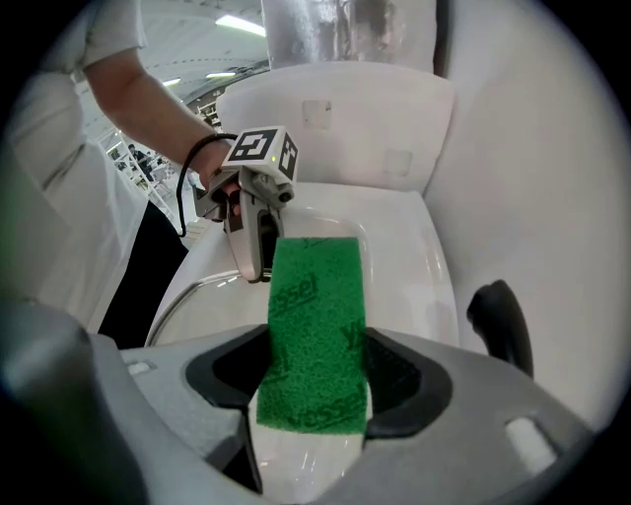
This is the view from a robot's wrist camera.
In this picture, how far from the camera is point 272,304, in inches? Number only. 4.2
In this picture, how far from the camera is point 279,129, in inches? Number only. 5.7
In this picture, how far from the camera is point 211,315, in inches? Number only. 6.7
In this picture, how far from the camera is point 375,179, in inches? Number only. 11.8
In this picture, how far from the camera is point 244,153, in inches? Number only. 5.6
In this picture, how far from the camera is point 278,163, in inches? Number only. 6.1
